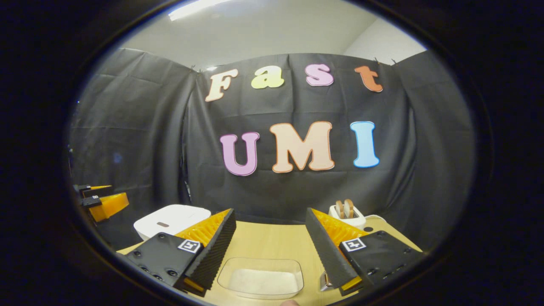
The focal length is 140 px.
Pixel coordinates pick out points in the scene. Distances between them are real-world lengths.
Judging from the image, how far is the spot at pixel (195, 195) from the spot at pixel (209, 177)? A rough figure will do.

21 cm.

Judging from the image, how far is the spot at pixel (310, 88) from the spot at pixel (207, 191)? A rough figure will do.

109 cm.

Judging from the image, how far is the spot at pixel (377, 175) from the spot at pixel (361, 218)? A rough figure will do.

40 cm.

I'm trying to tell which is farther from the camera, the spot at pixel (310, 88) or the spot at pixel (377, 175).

The spot at pixel (310, 88).

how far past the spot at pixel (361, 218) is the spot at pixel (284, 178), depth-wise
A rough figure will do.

42 cm.

